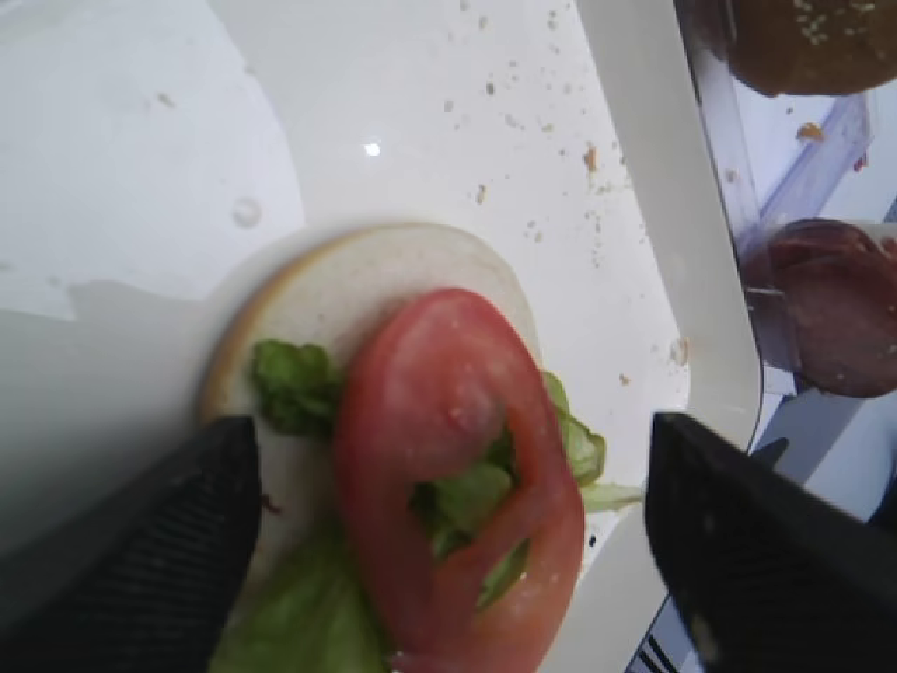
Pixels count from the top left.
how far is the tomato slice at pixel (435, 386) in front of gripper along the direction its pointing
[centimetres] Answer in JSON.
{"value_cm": 1.4}
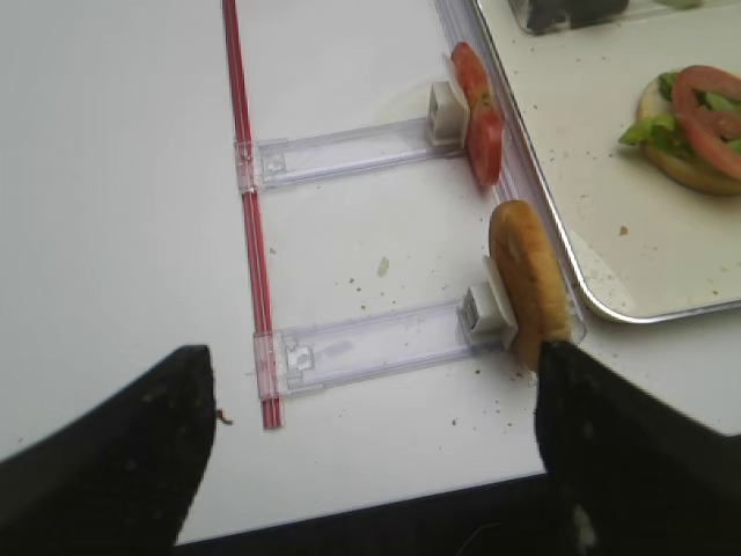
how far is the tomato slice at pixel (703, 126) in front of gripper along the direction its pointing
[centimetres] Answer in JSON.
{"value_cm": 24.4}
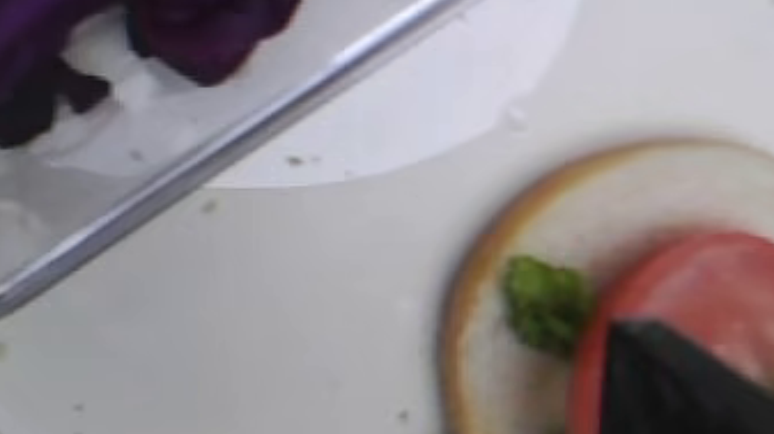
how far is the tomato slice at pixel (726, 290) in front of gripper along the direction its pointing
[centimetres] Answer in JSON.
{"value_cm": 8.0}
